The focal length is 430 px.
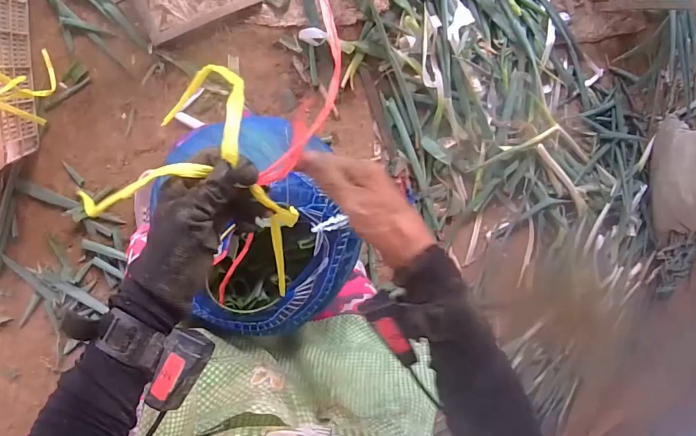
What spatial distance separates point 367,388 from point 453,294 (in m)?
0.26

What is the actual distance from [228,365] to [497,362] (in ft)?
0.92

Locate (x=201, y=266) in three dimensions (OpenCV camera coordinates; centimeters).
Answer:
(-11.7, 3.9, 32.7)

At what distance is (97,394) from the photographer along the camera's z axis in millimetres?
258

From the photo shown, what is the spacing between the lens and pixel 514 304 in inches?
60.34

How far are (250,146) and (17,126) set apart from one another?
0.76m

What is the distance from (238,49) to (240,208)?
2.598 feet

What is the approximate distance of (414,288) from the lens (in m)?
0.34

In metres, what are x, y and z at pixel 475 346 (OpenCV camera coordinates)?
(0.108, 0.101, 0.330)

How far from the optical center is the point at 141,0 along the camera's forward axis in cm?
89.7

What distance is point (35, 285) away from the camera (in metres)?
1.01

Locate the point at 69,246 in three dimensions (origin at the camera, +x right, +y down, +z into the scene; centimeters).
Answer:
(-78.2, 7.5, 102.7)

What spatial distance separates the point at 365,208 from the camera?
32.8 cm

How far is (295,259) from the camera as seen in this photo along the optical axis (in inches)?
21.53

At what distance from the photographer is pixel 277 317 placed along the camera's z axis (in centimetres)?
52.1

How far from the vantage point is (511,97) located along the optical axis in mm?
1211

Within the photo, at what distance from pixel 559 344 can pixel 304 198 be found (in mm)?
1651
